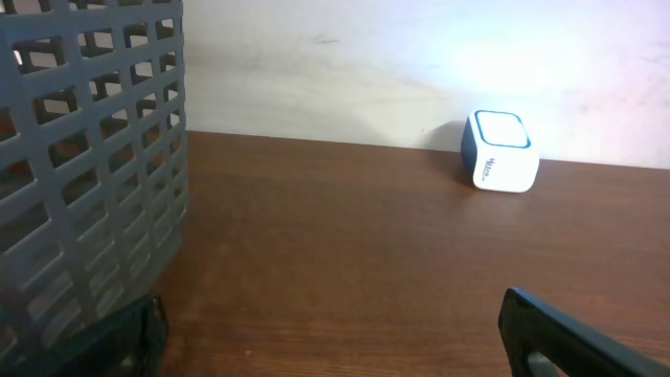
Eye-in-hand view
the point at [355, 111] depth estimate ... 61 centimeters.
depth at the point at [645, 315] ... 32 centimeters.
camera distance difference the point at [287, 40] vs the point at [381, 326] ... 26 centimeters.
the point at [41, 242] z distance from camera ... 17 centimeters.
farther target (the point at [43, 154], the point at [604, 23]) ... The point at [604, 23].
